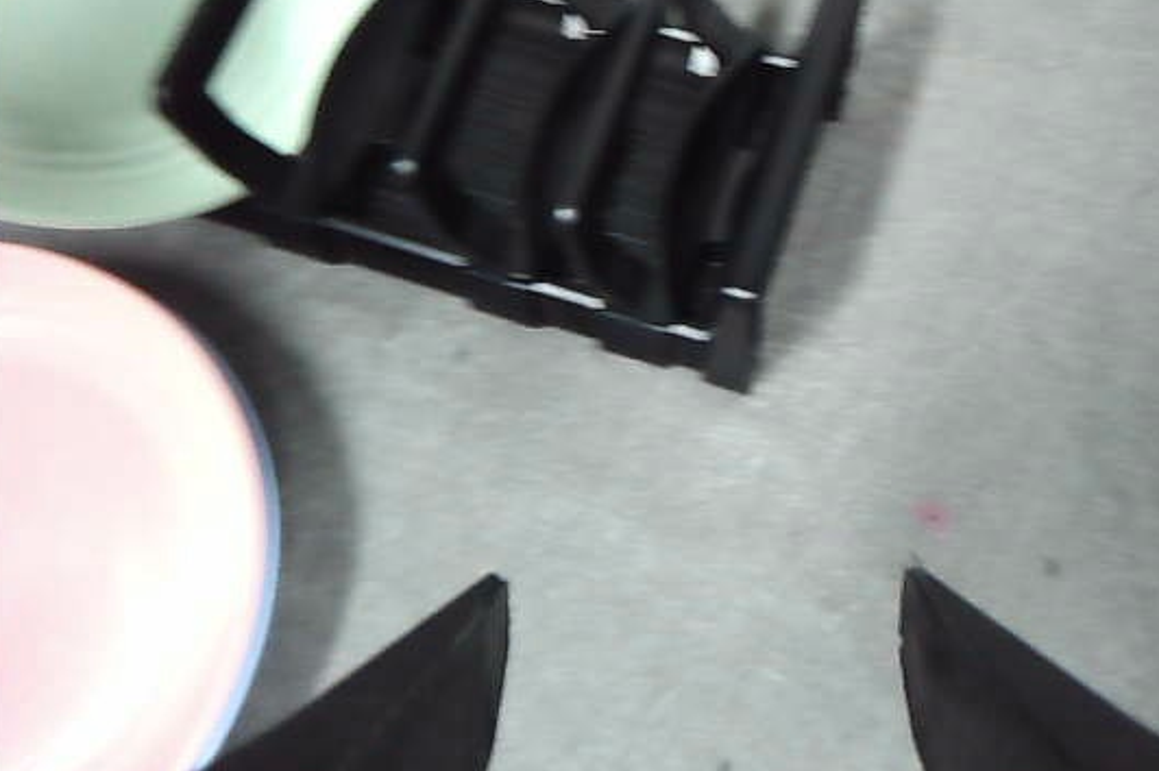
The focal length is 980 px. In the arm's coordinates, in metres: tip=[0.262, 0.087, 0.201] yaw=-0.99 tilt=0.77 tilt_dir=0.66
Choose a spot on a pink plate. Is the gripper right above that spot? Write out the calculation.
Pink plate: at (131, 493)
Spot straight below the gripper: (743, 703)
Offset right in the image ≈ -0.188 m
Offset up in the image ≈ 0.060 m
Image right, in the arm's axes = (cos(yaw), sin(yaw)) = (cos(-0.99), sin(-0.99)) = (0.549, -0.836)
Image up, in the arm's axes = (-sin(yaw), cos(yaw)) = (0.836, 0.549)
Move = offset right × image right + offset up × image up = -0.188 × (0.549, -0.836) + 0.060 × (0.836, 0.549) = (-0.053, 0.190) m
New position = tip + move = (0.262, 0.087) + (-0.053, 0.190) = (0.209, 0.277) m
Length of the move = √((-0.053)² + 0.190²) = 0.197 m
Lined up (within 0.02 m)? 0.197 ≥ 0.02, so no
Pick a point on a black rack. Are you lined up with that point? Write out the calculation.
Black rack: at (645, 175)
Spot straight below the gripper: (743, 703)
Offset right in the image ≈ -0.031 m
Offset up in the image ≈ 0.168 m
Image right, in the arm's axes = (cos(yaw), sin(yaw)) = (cos(-0.99), sin(-0.99)) = (0.549, -0.836)
Image up, in the arm's axes = (-sin(yaw), cos(yaw)) = (0.836, 0.549)
Move = offset right × image right + offset up × image up = -0.031 × (0.549, -0.836) + 0.168 × (0.836, 0.549) = (0.123, 0.118) m
New position = tip + move = (0.262, 0.087) + (0.123, 0.118) = (0.385, 0.205) m
Length of the move = √(0.123² + 0.118²) = 0.170 m
Lined up (within 0.02 m)? 0.170 ≥ 0.02, so no
